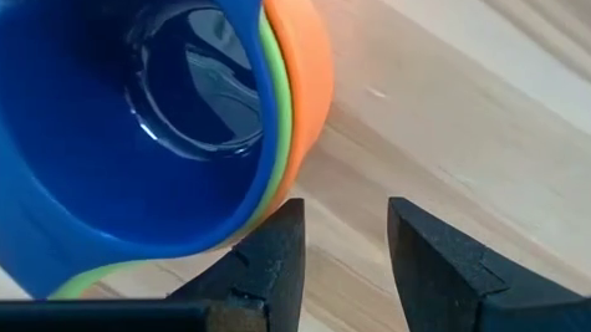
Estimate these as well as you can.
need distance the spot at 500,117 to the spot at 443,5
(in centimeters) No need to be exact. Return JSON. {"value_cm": 4}
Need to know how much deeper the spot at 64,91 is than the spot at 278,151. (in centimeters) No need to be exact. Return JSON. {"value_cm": 3}
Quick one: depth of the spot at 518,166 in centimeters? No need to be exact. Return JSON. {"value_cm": 13}
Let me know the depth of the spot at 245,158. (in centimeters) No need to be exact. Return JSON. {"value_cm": 13}
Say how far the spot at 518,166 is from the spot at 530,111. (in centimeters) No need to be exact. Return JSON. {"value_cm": 2}
